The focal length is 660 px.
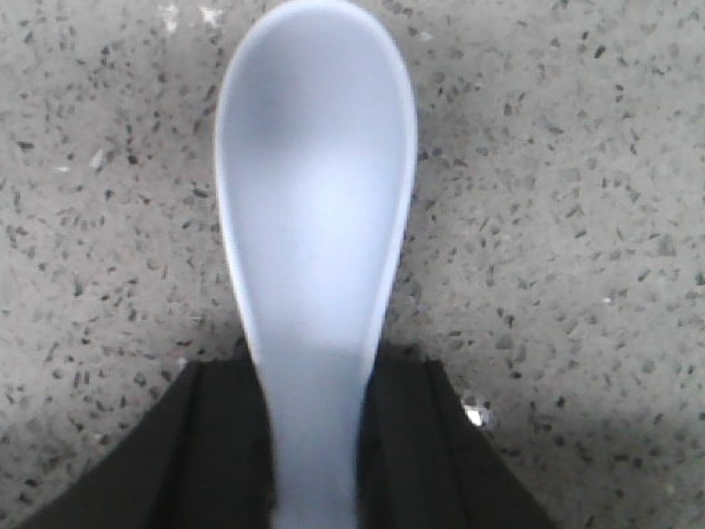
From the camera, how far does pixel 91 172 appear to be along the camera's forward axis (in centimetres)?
13.0

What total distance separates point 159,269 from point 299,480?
0.05 m

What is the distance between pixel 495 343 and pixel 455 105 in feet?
0.16

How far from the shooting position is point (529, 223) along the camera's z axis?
137mm

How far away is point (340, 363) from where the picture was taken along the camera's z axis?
110 mm

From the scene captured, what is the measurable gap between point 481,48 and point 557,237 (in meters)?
0.04

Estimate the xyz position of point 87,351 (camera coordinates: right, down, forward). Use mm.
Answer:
(-53, 17, 129)

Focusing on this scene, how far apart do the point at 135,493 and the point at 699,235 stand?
120 millimetres

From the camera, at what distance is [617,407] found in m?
0.14

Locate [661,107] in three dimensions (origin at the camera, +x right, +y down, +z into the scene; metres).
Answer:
(0.063, -0.032, 0.139)

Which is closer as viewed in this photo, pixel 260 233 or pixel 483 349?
pixel 260 233

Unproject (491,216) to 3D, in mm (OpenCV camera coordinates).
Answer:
(28, -10, 137)

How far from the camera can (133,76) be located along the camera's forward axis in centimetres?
13.1

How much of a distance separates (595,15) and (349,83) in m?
0.06

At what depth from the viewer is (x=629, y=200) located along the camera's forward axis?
13.9 centimetres

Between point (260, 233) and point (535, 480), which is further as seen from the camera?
point (535, 480)

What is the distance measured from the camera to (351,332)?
0.11 m

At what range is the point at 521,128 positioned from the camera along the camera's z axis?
13.7cm

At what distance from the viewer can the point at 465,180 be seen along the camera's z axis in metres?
0.14

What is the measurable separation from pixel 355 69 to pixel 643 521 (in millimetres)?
105

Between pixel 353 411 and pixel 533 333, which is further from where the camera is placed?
pixel 533 333
